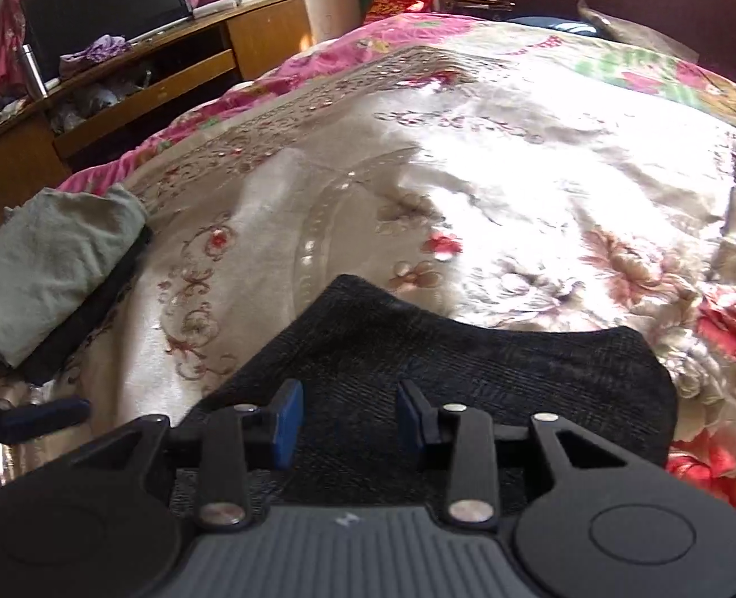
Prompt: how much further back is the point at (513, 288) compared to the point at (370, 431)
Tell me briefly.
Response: About 10.5cm further away.

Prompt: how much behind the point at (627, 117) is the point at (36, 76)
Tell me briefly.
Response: Looks like 33.4cm.

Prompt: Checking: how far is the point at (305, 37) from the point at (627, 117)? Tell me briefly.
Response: Around 121.7cm, point to point.

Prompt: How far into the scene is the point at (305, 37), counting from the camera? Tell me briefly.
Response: 130.4cm from the camera.

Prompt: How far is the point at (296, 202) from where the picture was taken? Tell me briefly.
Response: The camera is 41.4cm from the point at (296, 202).

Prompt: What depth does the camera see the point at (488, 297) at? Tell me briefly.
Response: About 29.7cm from the camera.

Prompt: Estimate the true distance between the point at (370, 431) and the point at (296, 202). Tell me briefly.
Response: Just about 28.0cm.

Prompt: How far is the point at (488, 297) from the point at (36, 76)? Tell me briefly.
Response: Around 136.5cm.

